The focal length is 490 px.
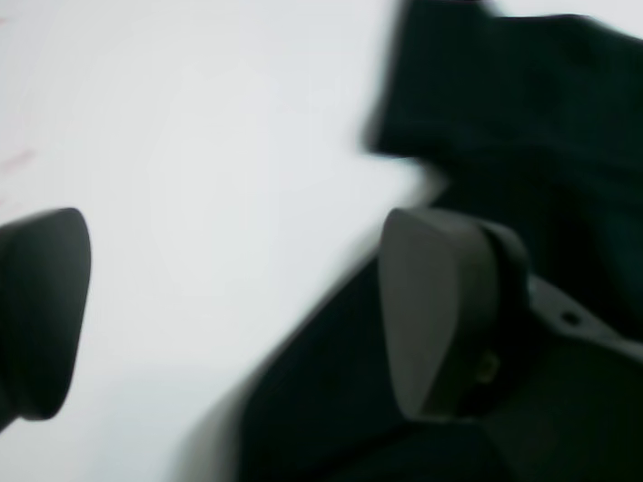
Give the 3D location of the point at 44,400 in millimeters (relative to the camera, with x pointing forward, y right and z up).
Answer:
(80, -49, -28)

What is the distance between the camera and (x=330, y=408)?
27.8 cm

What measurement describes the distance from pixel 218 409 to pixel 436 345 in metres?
0.215

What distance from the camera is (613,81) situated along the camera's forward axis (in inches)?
16.99

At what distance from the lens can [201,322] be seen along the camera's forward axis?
0.286 metres

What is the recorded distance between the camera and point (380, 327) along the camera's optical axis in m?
0.304

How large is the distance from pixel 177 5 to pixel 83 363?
282 millimetres

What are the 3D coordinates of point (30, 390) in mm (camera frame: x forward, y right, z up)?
(76, -49, -25)

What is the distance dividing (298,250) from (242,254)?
0.036 meters

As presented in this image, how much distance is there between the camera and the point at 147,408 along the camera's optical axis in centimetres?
26.0

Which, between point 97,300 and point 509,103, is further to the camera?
point 509,103

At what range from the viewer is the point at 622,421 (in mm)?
65

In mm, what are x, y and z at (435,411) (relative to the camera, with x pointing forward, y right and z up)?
(87, 19, -29)

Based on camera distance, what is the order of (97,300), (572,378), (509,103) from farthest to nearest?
(509,103), (97,300), (572,378)

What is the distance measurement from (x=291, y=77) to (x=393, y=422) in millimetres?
251

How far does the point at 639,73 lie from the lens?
44.0 centimetres

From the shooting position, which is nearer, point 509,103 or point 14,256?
point 14,256

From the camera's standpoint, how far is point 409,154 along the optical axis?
14.35 inches

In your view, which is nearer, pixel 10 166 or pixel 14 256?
pixel 14 256

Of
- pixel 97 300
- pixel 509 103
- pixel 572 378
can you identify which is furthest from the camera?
pixel 509 103

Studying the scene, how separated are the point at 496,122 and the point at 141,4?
0.932ft

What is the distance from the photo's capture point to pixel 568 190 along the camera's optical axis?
37.9cm

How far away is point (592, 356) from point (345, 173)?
290 mm
